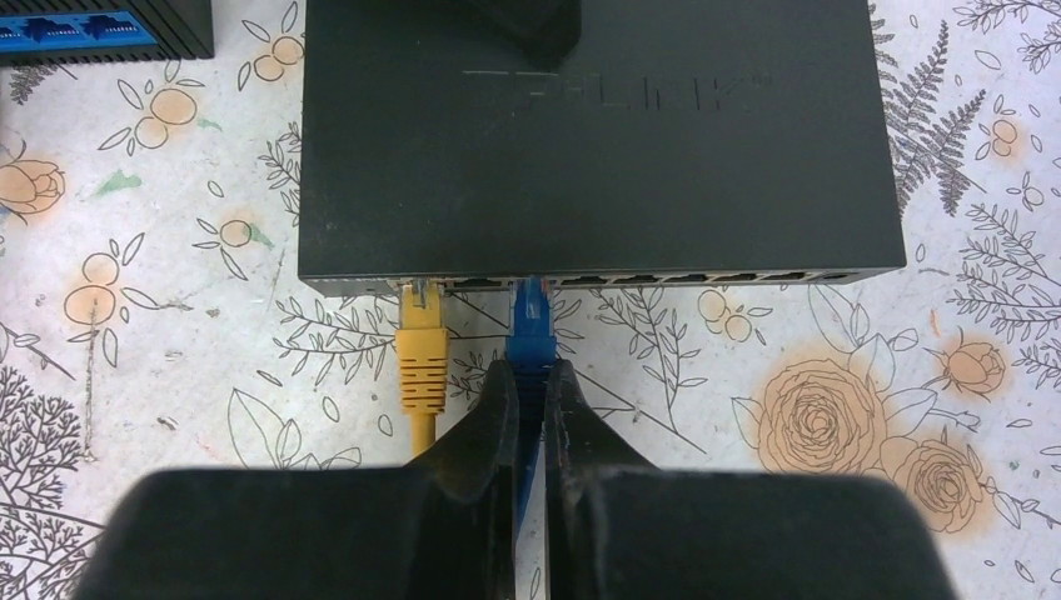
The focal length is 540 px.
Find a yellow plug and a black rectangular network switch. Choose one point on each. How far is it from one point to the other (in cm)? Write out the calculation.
Yellow plug: pixel (422, 340), depth ≈ 13.7 cm
Black rectangular network switch: pixel (672, 159), depth ≈ 14.2 cm
Gap in the image plane ≈ 8.0 cm
Depth gap = 14.2 - 13.7 = 0.5 cm
Total distance = √(gap in the image plane² + depth gap²) = √(8.0² + 0.5²) = 8.0 cm
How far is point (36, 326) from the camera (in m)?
0.144
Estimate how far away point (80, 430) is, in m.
0.141
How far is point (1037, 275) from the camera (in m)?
0.177
